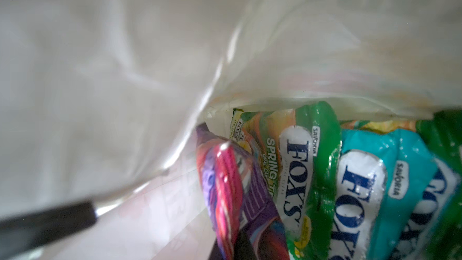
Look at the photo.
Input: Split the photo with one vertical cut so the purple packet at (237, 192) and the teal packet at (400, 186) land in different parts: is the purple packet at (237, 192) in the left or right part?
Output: left
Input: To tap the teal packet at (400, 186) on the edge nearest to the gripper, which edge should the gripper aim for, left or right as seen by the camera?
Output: left
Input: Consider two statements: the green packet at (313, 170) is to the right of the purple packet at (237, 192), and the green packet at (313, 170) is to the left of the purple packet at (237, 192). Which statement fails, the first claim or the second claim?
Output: the second claim
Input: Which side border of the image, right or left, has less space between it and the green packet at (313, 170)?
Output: right
